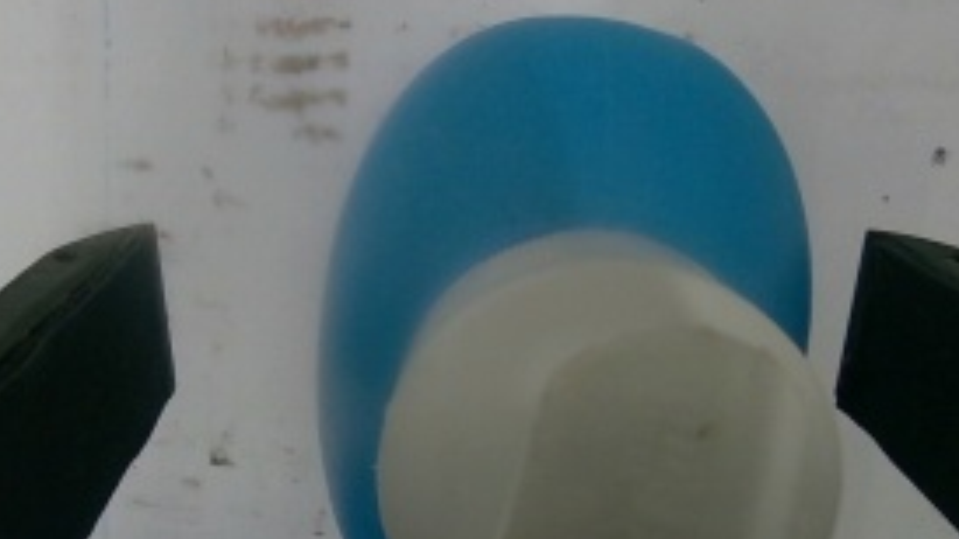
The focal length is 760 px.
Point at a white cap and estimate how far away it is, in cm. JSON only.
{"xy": [614, 425], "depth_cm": 4.4}
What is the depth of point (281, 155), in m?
0.24
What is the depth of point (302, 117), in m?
0.24
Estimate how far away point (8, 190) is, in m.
0.25
